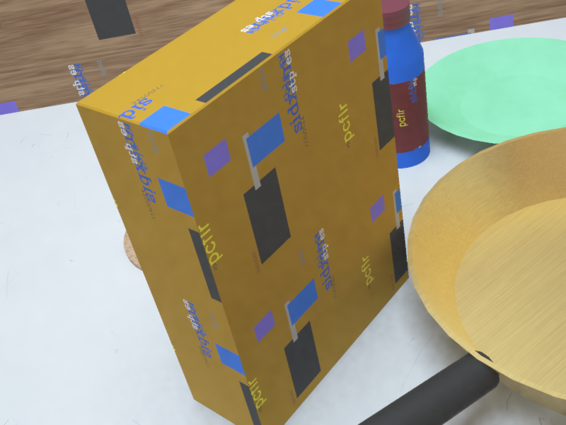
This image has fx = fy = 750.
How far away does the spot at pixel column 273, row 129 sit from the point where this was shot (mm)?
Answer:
About 343 millimeters
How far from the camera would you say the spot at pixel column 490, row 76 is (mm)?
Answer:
About 671 millimeters
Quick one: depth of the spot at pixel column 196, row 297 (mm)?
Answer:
About 365 millimeters
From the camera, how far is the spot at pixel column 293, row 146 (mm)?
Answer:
About 359 millimeters
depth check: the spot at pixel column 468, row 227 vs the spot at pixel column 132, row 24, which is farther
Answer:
The spot at pixel column 132, row 24
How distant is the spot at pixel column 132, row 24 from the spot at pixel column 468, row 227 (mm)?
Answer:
About 677 millimeters
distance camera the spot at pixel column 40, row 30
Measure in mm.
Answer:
About 1039 millimeters
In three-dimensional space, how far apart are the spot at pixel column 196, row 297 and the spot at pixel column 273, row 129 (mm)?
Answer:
About 90 millimeters
